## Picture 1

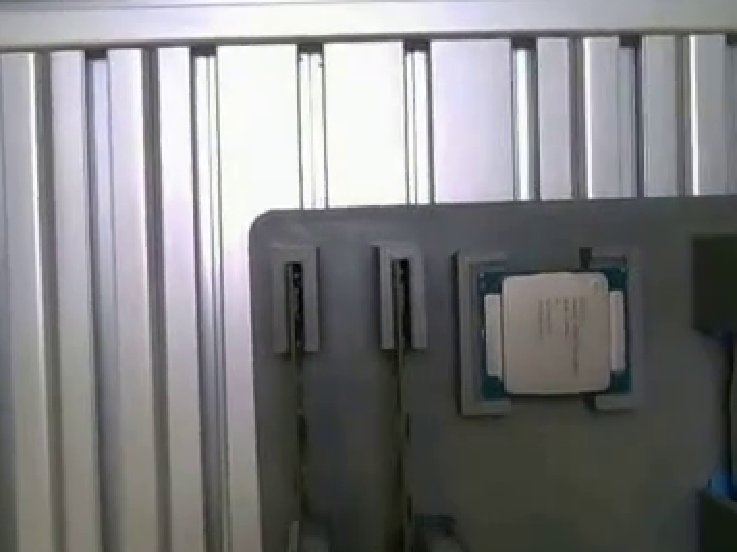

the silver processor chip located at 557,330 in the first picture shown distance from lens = 0.29 metres
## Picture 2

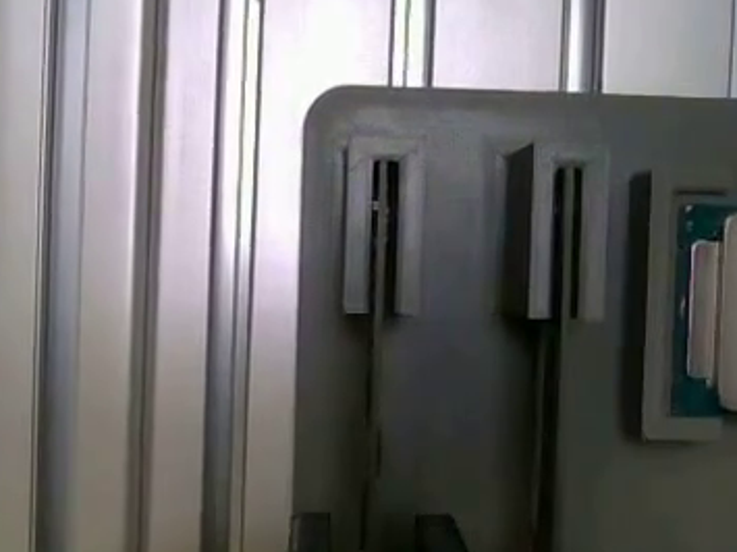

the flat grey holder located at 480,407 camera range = 0.18 metres
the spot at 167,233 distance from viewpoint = 0.19 metres
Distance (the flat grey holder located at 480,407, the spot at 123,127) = 0.10 metres
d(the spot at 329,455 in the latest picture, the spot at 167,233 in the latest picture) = 0.06 metres
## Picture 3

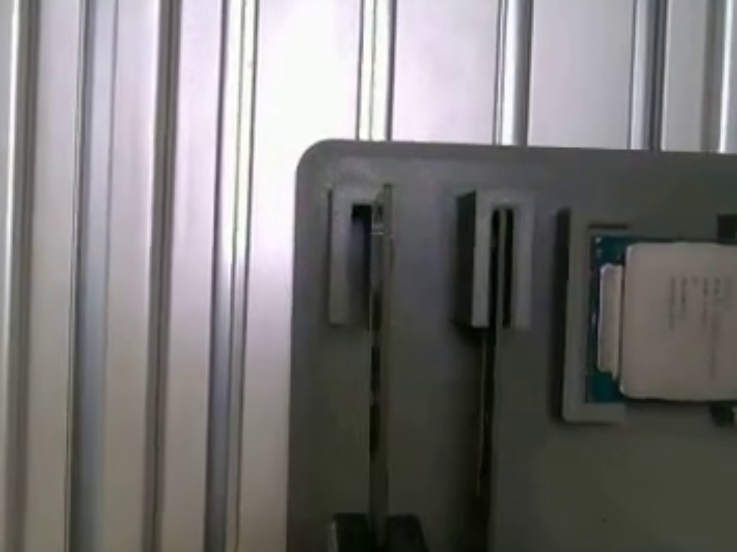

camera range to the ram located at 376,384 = 0.23 metres
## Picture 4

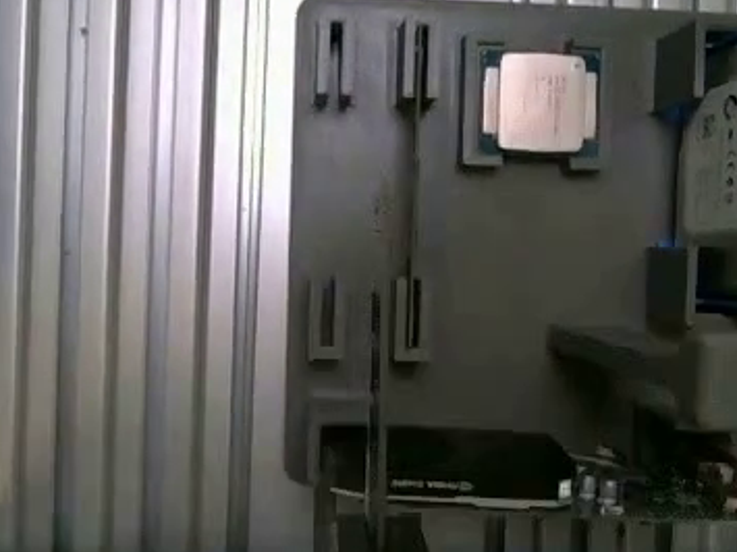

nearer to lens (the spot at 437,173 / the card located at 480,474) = the card located at 480,474
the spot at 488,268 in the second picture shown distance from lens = 0.18 metres
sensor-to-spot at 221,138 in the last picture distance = 0.37 metres
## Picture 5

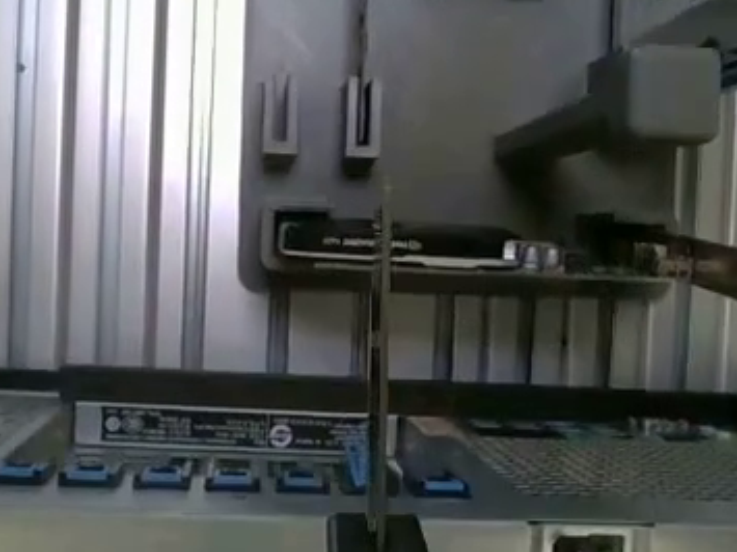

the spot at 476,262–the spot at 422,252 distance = 0.02 metres
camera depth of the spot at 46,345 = 0.36 metres
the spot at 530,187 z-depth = 0.39 metres
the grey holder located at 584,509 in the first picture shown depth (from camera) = 0.30 metres
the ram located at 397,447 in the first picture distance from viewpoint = 0.30 metres
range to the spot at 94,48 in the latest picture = 0.36 metres
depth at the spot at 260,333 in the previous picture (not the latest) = 0.37 metres
